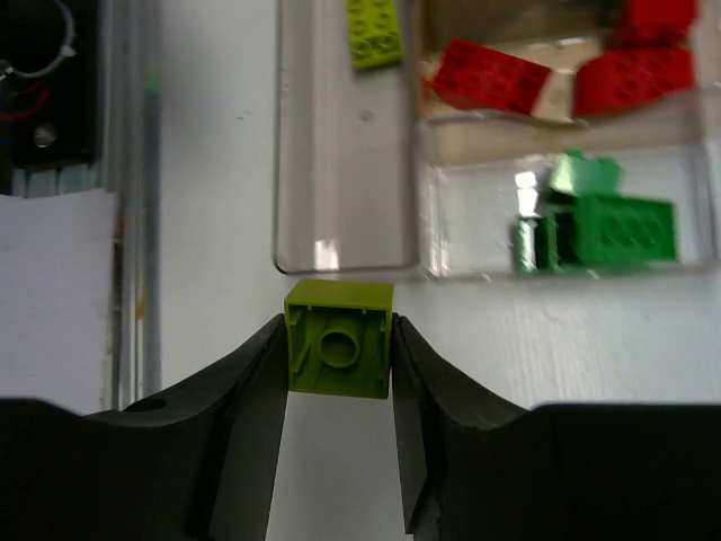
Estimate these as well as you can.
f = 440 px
A gripper closing on the green lego @ 339,321 needs an opening of about 3.0 cm.
The red lego @ 622,79 has a depth from the camera of 23.5 cm.
